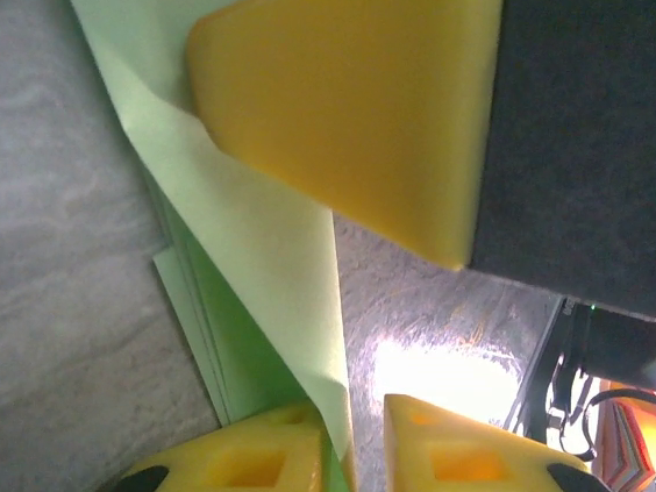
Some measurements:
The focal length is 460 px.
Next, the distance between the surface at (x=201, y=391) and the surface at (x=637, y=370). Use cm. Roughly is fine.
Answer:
approx 33 centimeters
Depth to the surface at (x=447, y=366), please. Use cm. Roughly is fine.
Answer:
It's roughly 17 centimeters from the lens.
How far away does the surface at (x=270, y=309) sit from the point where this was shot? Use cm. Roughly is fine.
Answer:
The camera is 8 centimeters from the surface at (x=270, y=309).
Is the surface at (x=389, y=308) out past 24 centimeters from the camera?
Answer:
no
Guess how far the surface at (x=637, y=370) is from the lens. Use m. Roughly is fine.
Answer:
Somewhere near 0.30 meters.
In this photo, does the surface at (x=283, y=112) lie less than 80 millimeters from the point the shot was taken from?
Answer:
yes
